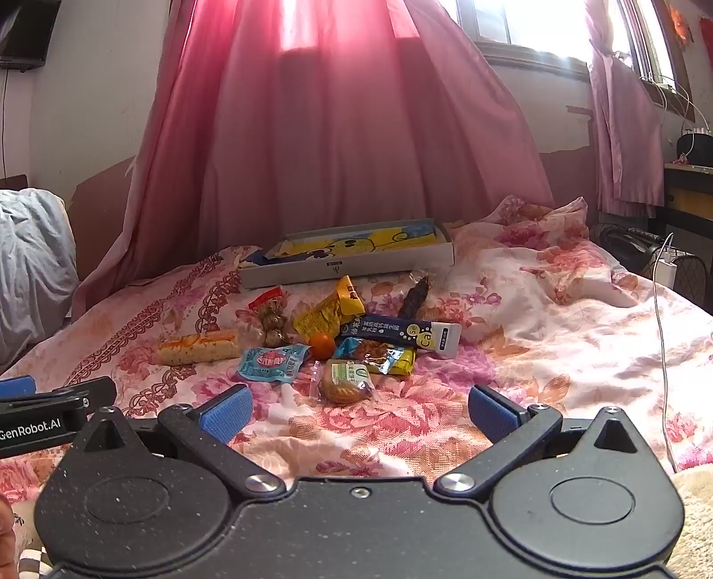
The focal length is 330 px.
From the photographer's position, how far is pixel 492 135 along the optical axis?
58.6 centimetres

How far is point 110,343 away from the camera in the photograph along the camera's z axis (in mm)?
454

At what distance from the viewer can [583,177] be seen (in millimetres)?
750

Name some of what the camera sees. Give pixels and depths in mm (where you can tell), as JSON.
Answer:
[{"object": "blue packet", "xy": [273, 363], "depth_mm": 398}, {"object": "shallow white box", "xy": [348, 263], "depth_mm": 503}, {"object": "white cable", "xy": [657, 312]}, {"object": "wrapped round cake", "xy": [345, 382], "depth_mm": 349}, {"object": "long rice-cracker bar", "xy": [198, 348], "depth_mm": 421}, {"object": "yellow bag", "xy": [327, 311], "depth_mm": 466}]

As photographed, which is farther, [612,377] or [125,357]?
[125,357]

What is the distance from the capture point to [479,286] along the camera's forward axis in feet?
1.58

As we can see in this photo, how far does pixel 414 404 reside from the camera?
0.34 m

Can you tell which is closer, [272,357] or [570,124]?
[272,357]

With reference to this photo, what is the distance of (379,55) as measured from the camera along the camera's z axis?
626mm

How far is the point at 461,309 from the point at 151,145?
2.337 ft

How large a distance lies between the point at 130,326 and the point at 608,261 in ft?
2.99

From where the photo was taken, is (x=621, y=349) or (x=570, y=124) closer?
(x=621, y=349)

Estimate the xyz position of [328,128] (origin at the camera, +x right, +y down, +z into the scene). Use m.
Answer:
(-0.078, -0.445, 0.745)

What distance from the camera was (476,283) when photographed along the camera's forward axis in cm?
49.2

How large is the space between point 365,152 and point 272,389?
621mm

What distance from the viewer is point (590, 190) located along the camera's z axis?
2.496ft

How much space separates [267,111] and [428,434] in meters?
0.81

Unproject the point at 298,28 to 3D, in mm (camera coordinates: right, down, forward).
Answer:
(-167, -759, 658)
